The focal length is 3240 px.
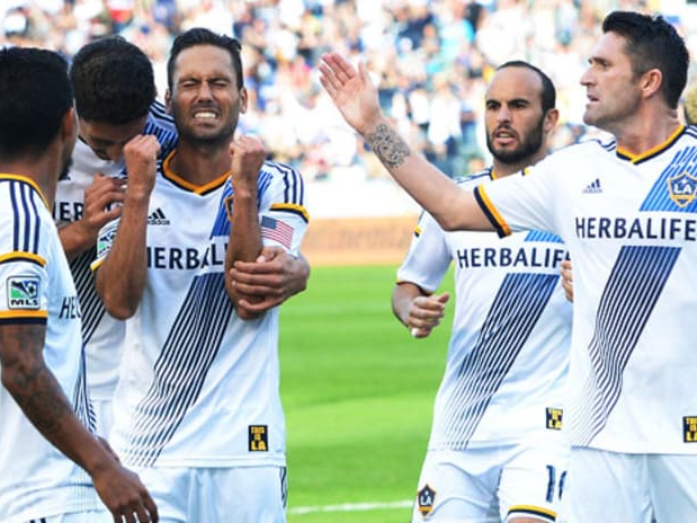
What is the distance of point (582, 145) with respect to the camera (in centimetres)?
1158

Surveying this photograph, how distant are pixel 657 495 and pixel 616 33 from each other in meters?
1.73

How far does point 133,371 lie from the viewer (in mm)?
11791

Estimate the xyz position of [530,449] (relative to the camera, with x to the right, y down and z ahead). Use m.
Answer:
(0.75, 0.77, 13.40)

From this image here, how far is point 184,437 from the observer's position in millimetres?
11484

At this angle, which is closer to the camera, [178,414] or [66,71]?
[66,71]

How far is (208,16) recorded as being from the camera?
225 feet

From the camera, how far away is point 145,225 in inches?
436

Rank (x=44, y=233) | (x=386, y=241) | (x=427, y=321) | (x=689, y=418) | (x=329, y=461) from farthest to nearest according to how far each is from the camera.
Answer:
(x=386, y=241) > (x=329, y=461) > (x=427, y=321) > (x=689, y=418) > (x=44, y=233)

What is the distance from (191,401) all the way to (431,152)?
171 feet

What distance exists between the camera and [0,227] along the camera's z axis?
8887 millimetres

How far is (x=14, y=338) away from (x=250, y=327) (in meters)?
2.88

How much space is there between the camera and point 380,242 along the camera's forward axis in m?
60.5

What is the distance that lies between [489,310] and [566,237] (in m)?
2.32

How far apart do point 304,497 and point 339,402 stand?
858cm

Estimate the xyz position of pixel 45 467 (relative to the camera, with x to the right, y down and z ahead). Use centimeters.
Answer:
(-85, 57, 909)

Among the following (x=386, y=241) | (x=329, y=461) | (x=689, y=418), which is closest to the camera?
(x=689, y=418)

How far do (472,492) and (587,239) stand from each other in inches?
103

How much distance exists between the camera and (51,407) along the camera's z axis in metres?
8.70

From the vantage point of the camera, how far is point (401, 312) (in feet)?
46.2

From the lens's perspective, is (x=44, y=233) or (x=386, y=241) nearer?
(x=44, y=233)

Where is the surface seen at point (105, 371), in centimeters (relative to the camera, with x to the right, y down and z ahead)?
(-95, 43, 1266)

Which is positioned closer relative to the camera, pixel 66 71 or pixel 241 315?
pixel 66 71
